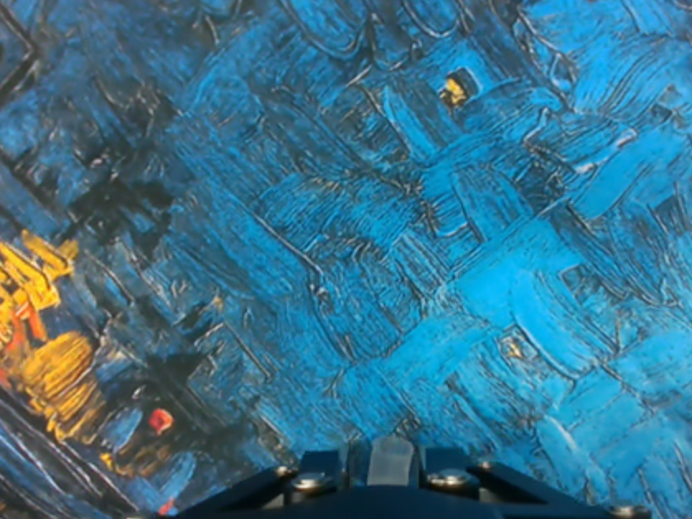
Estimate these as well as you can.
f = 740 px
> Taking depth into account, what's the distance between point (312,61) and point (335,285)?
distance from point (312,61) to point (335,285) is roughly 74 millimeters
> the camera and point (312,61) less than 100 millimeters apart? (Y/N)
N
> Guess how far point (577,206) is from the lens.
In this image, the depth of point (577,206) is roughly 241 millimeters.
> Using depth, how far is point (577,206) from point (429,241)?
In the real scene, point (577,206) and point (429,241) are separated by 50 millimeters, point to point.
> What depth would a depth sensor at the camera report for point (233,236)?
From where the picture was taken, point (233,236) is about 252 millimeters away.
